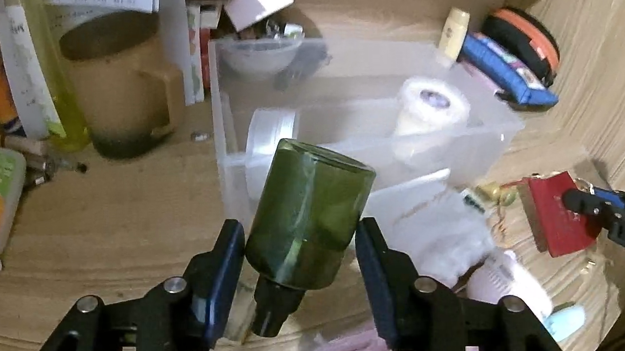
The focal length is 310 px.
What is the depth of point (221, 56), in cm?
27.2
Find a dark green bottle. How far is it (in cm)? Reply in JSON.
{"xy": [315, 192], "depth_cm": 9.8}
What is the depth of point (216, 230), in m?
0.210
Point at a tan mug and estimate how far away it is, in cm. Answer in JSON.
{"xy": [130, 93], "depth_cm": 20.9}
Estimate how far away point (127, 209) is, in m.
0.212
